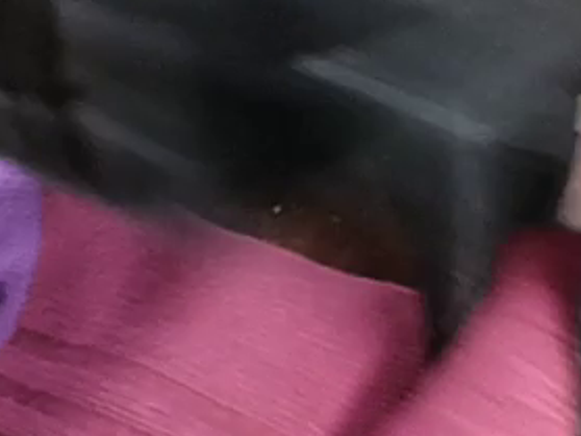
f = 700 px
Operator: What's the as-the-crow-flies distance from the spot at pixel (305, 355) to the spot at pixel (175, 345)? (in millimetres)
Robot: Approx. 25 mm.
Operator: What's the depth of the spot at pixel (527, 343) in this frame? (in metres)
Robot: Approx. 0.106 m.
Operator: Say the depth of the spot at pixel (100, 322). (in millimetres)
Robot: Approx. 135 mm.
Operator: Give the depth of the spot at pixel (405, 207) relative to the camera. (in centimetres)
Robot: Approx. 11.4 cm.
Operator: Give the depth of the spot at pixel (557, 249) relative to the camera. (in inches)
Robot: Approx. 4.5 in.
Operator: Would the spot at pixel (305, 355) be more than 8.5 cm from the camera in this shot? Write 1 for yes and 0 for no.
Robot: 1
